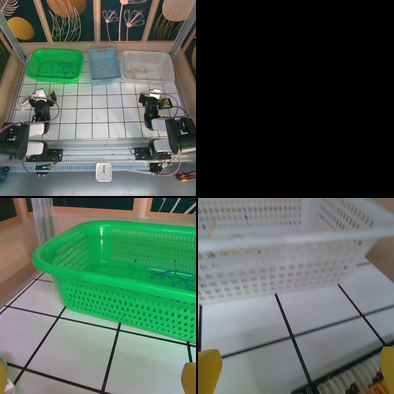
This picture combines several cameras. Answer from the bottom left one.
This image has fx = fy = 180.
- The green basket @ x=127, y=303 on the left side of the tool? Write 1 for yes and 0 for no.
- 0
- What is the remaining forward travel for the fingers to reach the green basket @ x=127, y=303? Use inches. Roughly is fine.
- Estimated 6 in.
